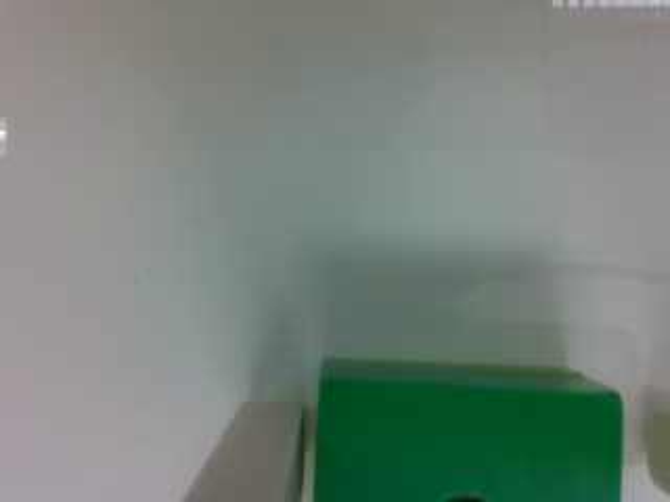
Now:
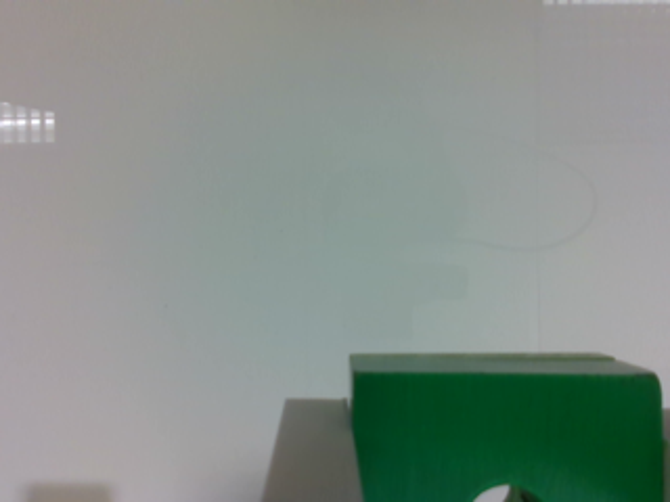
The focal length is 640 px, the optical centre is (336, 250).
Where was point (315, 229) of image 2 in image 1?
[271, 212]
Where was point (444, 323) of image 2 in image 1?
hidden
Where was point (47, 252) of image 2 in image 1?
out of view
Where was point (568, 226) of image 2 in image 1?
out of view
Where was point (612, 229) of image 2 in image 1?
out of view
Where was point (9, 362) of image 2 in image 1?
out of view
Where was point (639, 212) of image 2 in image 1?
out of view
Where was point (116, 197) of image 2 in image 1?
out of view
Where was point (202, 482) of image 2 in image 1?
out of view
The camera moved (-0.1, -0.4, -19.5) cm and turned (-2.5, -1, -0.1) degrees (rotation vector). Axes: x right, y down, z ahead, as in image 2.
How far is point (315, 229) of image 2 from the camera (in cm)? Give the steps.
In image 1: (271, 212)
Lens distortion: small
Without the rotation = (271, 212) rotated by (2.5, 1, 0.1) degrees = (282, 184)
Disparity in y = 184 - 229 = -45 px
Pixels from centre = 184 - 250 = -66 px
Depth = (focal length · move down - pixels from centre · move ahead) / disparity = (640 · (-0.4) - (-66) · (-19.5)) / (-45) = (-256 - 1287) / (-45) = -1543 / (-45) = 34.3 cm
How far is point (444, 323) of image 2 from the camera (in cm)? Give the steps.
In image 1: hidden, so can't triangulate
Depth ≈ 35.0 cm
